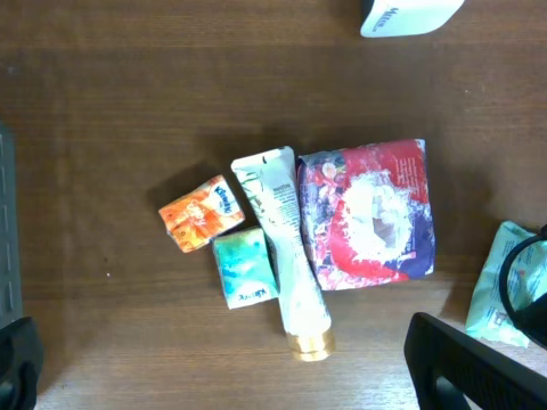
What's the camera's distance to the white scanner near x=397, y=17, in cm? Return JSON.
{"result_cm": 36.5}
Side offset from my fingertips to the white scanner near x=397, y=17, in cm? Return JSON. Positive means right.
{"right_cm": 16.9}
